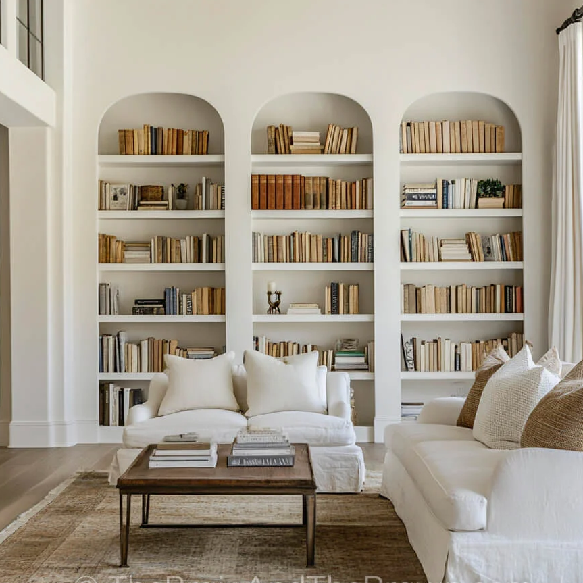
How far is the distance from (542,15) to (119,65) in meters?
3.46

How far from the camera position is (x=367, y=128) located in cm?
660

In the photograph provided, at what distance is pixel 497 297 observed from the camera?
6.30m

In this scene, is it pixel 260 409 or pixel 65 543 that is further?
pixel 260 409

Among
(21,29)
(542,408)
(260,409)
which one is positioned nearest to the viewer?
(542,408)

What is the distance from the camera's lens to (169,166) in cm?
657

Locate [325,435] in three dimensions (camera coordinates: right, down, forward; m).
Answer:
(0.20, 0.85, 4.51)

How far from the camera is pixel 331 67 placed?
20.7ft

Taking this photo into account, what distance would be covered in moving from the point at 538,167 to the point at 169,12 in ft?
10.7

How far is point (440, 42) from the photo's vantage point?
629 cm

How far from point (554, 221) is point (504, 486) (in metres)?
3.74

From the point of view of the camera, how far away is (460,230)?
657 cm

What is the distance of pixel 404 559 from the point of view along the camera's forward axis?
3.24m

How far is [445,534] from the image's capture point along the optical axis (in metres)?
2.81

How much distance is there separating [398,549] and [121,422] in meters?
3.48

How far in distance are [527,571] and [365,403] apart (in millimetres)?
3826

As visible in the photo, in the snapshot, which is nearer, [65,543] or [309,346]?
[65,543]

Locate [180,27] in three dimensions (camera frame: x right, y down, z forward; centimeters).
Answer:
(-91, -215, 633)

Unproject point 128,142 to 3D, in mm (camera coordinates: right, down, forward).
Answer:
(-1344, -1227, 6374)

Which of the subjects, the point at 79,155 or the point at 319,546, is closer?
the point at 319,546

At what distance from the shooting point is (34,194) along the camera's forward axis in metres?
6.08

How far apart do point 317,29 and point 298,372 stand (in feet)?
9.85

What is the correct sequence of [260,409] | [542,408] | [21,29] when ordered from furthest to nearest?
[21,29] > [260,409] > [542,408]
